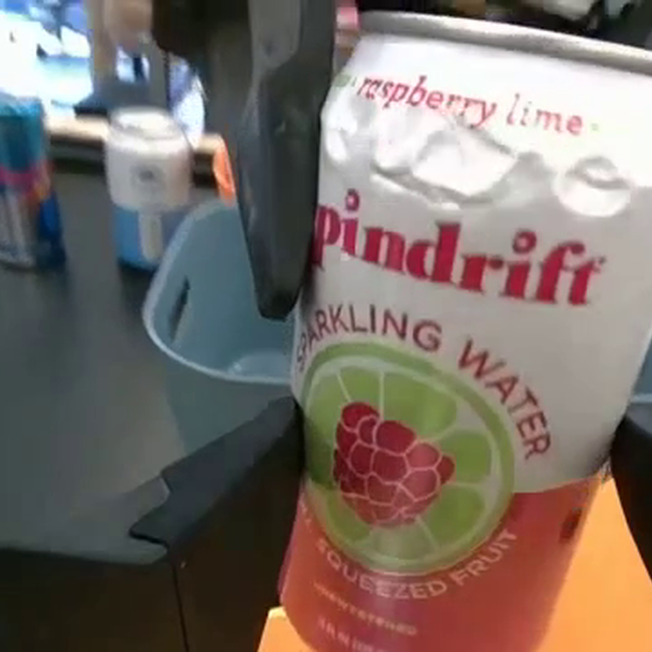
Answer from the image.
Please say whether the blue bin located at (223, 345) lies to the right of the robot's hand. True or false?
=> false
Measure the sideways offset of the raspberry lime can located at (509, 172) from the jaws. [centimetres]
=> 0.3 centimeters to the right
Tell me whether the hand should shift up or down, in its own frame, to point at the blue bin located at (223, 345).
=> down
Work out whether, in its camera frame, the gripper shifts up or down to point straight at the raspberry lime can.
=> up
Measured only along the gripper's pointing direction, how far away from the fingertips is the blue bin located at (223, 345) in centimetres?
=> about 27.4 centimeters
